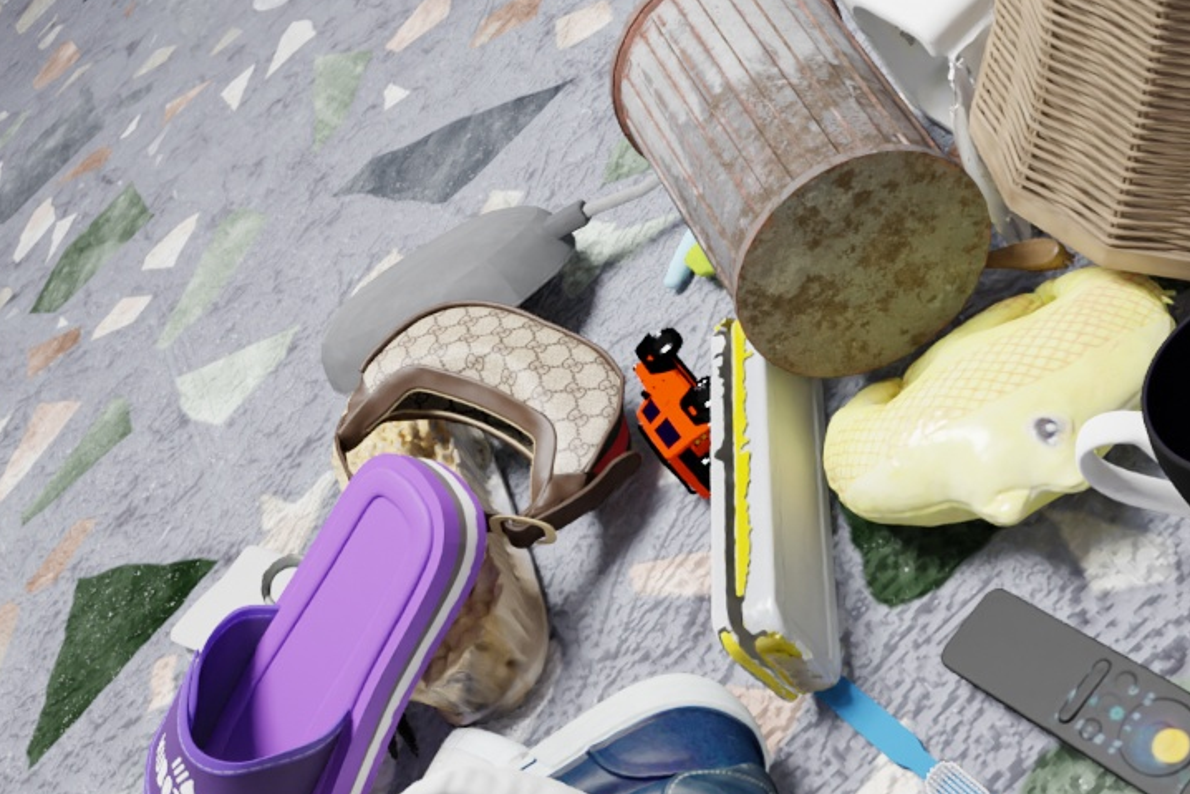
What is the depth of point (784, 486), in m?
0.680
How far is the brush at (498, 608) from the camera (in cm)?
84.2
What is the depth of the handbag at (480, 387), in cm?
80.5
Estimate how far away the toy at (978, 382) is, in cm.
65.9
